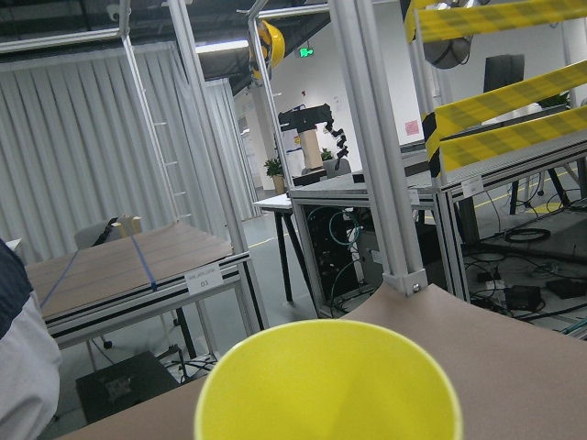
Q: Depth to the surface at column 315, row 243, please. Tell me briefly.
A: It's 2.431 m away.
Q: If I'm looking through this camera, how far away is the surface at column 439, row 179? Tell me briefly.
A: Roughly 1.254 m.
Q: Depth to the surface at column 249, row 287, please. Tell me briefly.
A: Its depth is about 1.034 m.
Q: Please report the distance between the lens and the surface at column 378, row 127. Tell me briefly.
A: Close to 0.401 m.
